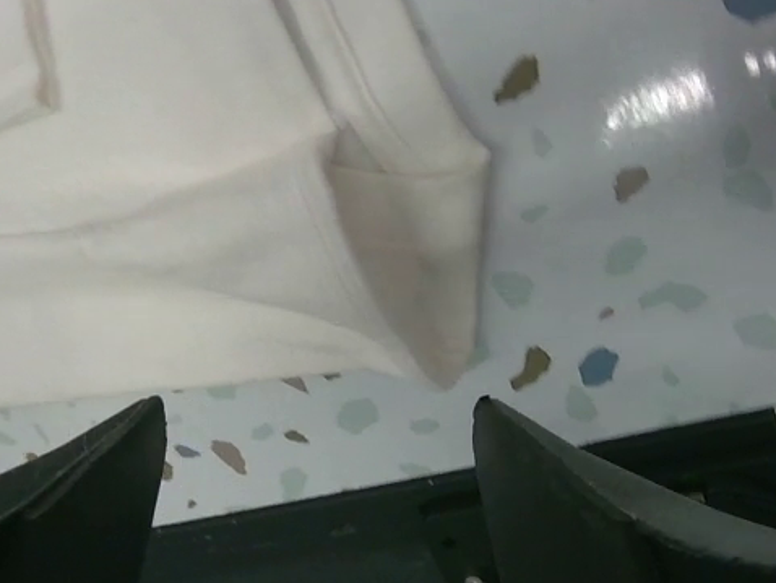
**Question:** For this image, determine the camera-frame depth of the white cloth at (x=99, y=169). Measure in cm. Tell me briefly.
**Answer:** I'd estimate 23.1cm.

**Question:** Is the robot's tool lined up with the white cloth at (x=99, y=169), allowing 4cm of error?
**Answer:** no

